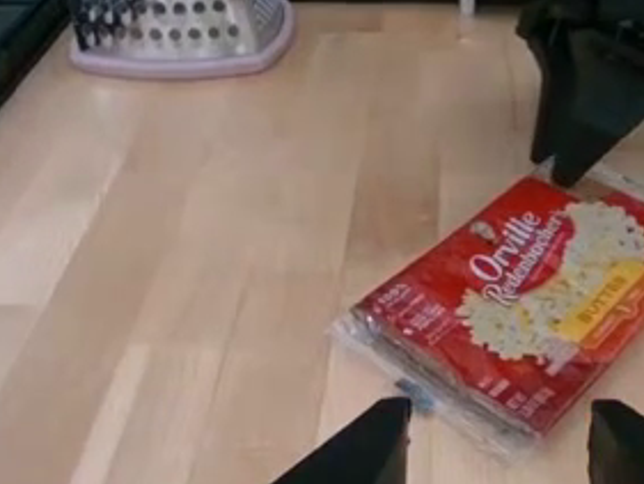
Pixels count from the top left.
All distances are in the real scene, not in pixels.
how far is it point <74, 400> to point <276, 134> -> That's roughly 21.4cm.
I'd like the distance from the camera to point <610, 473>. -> Roughly 8.8cm.
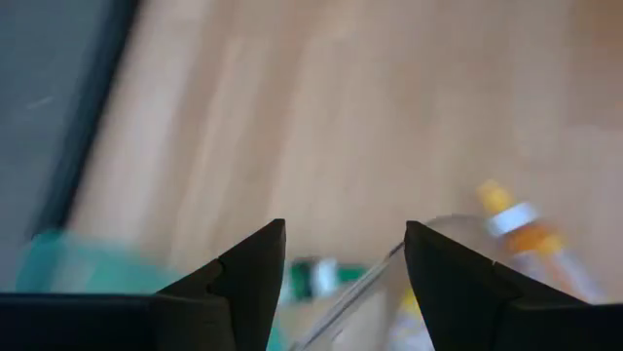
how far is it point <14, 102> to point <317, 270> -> That's roughly 51.3cm.
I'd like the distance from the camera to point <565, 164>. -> Roughly 24.8cm.
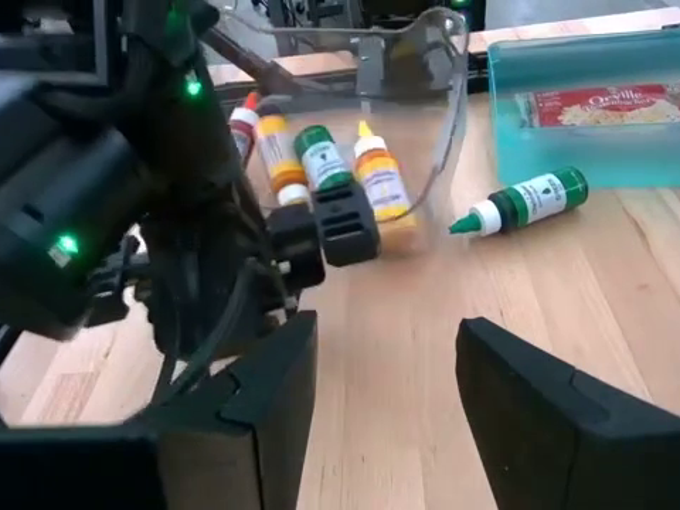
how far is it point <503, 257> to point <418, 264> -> That's roughly 6.9cm.
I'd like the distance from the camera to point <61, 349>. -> Roughly 37.4cm.
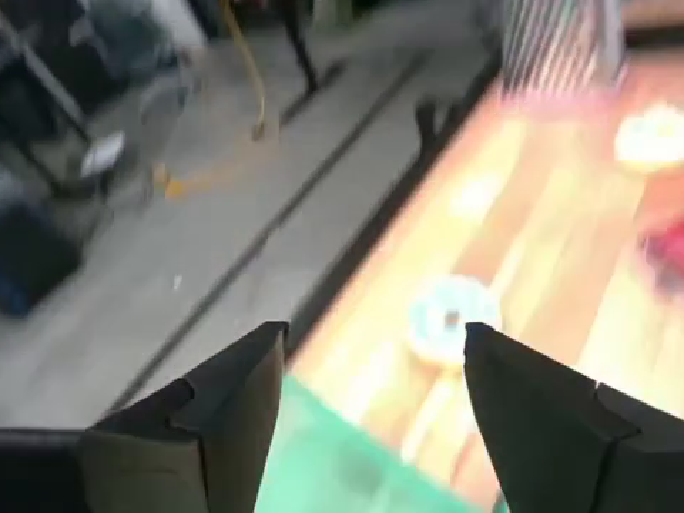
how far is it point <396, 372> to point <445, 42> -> That's roughly 292.9cm.
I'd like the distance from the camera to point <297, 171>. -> Roughly 246.6cm.
